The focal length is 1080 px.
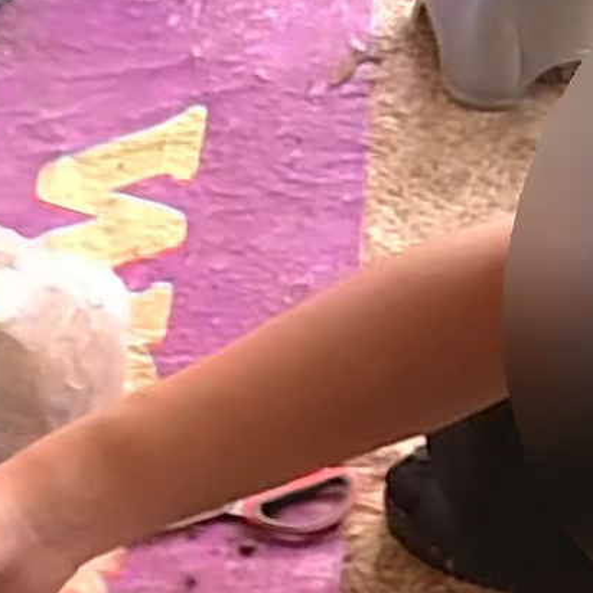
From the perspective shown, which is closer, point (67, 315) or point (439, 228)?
point (67, 315)

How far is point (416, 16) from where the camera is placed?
3.770ft

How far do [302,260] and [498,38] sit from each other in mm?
297

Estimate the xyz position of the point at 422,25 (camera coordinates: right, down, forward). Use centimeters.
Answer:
(13.5, -29.2, 115.3)

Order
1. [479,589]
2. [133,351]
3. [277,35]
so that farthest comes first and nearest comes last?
[277,35], [133,351], [479,589]

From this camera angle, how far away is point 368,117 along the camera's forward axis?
43.75 inches

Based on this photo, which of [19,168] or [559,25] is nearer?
[559,25]

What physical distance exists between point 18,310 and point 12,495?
403 millimetres

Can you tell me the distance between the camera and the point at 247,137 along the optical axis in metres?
1.111

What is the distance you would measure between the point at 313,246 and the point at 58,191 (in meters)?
0.288

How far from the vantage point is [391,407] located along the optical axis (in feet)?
1.321

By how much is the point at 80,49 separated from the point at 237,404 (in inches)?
37.03

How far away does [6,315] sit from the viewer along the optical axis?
29.62 inches

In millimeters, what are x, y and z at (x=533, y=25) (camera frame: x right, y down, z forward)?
(225, -257, 1017)

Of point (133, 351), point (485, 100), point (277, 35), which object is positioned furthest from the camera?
point (277, 35)

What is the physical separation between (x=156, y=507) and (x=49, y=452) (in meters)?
0.043

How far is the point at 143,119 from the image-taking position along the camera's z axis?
115.3 cm

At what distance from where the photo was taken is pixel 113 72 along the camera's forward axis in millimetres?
1202

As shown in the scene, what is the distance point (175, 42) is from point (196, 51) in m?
0.036

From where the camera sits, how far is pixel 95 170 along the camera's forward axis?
1.119 meters

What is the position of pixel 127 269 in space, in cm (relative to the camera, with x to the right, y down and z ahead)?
(-16.1, -2.6, 102.9)

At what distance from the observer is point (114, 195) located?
1.094m
